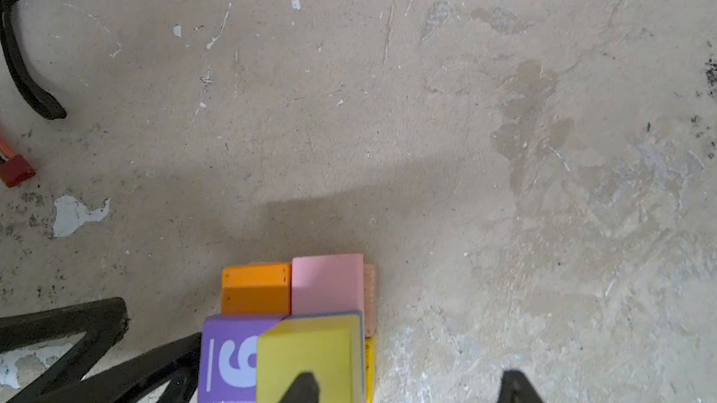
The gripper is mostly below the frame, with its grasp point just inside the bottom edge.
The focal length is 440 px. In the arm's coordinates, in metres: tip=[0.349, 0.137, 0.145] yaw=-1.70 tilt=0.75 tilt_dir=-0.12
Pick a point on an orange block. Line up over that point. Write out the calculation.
Orange block: at (255, 285)
Going straight down, the gripper lands at: (406, 334)
Error right in the picture ≈ -0.063 m
Error up in the picture ≈ 0.023 m
Picture right, in the arm's axes = (cos(yaw), sin(yaw)) = (cos(-1.70), sin(-1.70)) = (-0.129, -0.992)
Picture up, in the arm's axes = (-sin(yaw), cos(yaw)) = (0.992, -0.129)
Move = error right × picture right + error up × picture up = -0.063 × (-0.129, -0.992) + 0.023 × (0.992, -0.129) = (0.031, 0.060) m
Target = tip + move = (0.349, 0.137) + (0.031, 0.060) = (0.380, 0.197) m
Length of the move = √(0.031² + 0.060²) = 0.068 m
Lined up already (within 0.02 m)? 0.068 ≥ 0.02, so no
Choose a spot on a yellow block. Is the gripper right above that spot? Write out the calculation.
Yellow block: at (316, 344)
Going straight down, the gripper lands at: (406, 334)
Error right in the picture ≈ -0.028 m
Error up in the picture ≈ 0.005 m, after correcting for the viewing angle (in raw pixels, the point is below the landing spot)
Picture right, in the arm's axes = (cos(yaw), sin(yaw)) = (cos(-1.70), sin(-1.70)) = (-0.129, -0.992)
Picture up, in the arm's axes = (-sin(yaw), cos(yaw)) = (0.992, -0.129)
Move = error right × picture right + error up × picture up = -0.028 × (-0.129, -0.992) + 0.005 × (0.992, -0.129) = (0.009, 0.027) m
Target = tip + move = (0.349, 0.137) + (0.009, 0.027) = (0.358, 0.164) m
Length of the move = √(0.009² + 0.027²) = 0.028 m
Lined up (within 0.02 m)? 0.028 ≥ 0.02, so no
